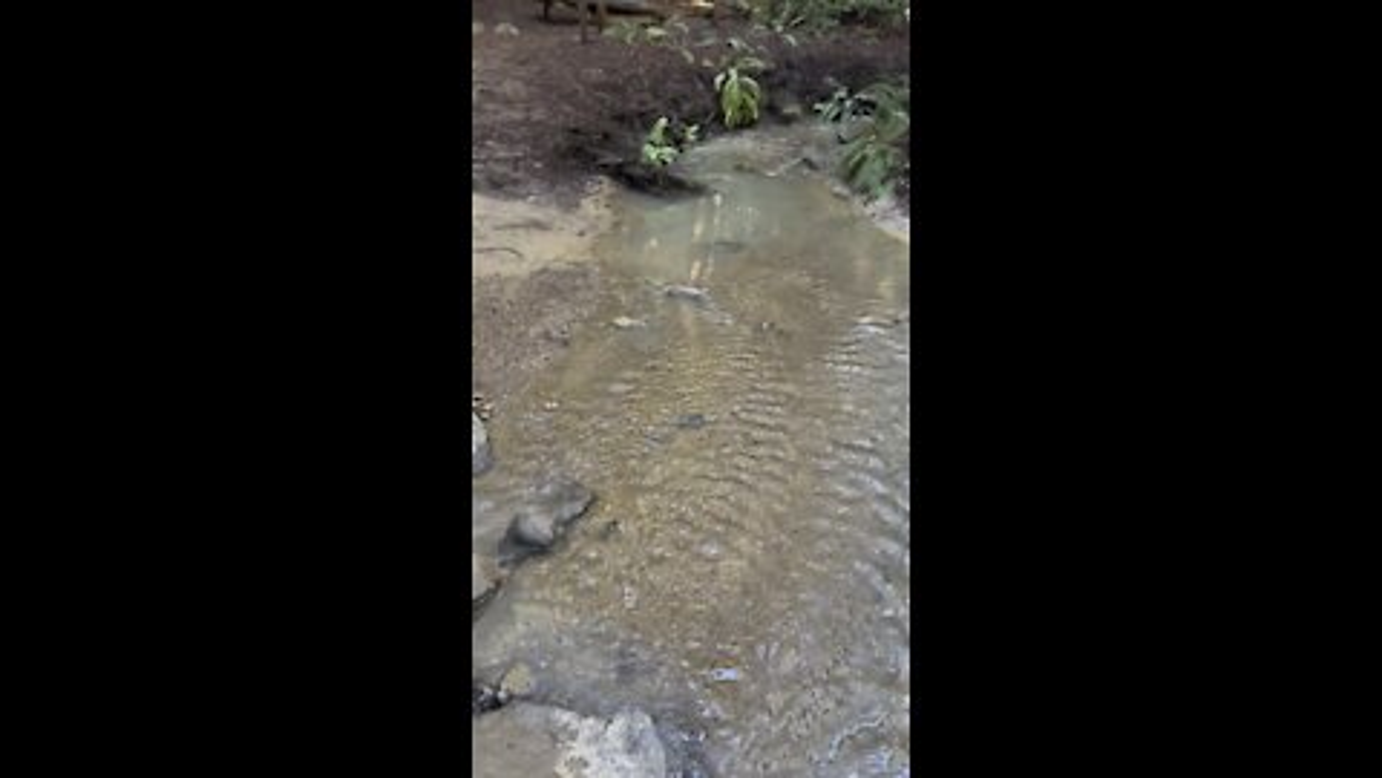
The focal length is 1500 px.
Tell me the distance from the viewpoint to the rock at [548, 514]. 3.9 meters from the camera.
